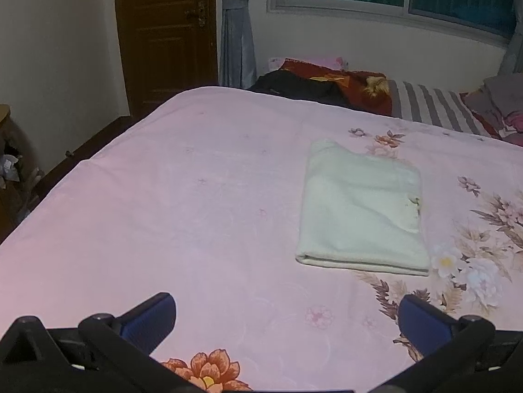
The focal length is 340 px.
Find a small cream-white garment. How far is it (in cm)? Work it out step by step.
Position in the image: (363, 208)
Endpoints: (301, 201), (418, 213)
Size in pixels = √((418 - 301)² + (213 - 201)²) = 118 px
Actual size ≈ 17.5 cm
Distance = focal length × actual size / size in pixels = 340 × 17.5 / 118 = 50.4 cm
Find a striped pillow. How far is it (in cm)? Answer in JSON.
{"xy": [435, 104], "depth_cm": 173.9}
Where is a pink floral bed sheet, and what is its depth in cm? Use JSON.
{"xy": [185, 197], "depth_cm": 53.1}
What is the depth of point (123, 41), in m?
2.140
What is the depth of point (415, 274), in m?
0.434
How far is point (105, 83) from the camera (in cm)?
225.3
